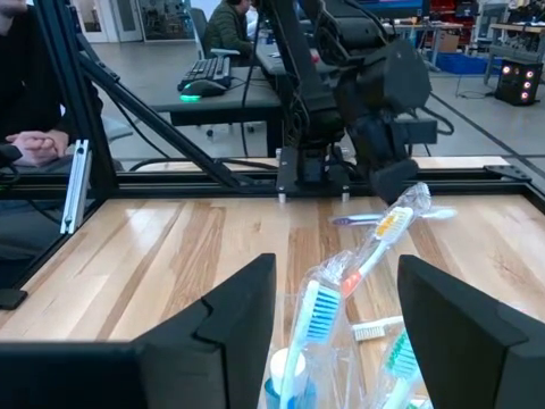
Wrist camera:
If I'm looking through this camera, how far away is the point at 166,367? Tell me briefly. 4.3cm.
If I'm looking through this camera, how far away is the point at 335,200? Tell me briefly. 60.6cm.
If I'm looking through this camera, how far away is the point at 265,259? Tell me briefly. 10.1cm.
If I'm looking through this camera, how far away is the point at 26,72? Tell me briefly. 106.9cm.
